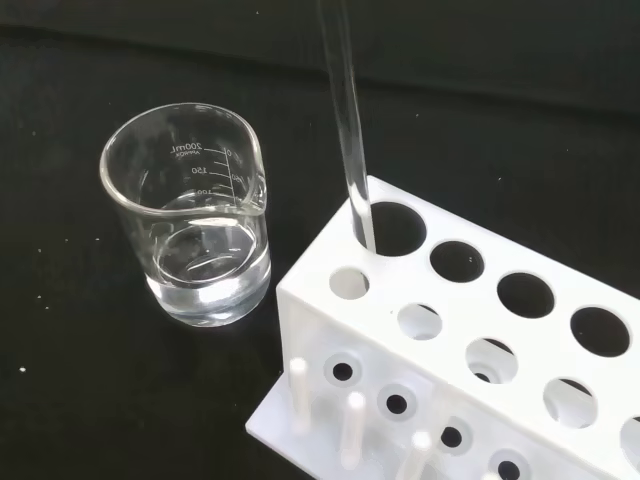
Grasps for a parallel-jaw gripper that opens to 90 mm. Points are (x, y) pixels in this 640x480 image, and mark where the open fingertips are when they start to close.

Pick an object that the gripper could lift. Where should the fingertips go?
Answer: [[103, 226], [272, 171]]

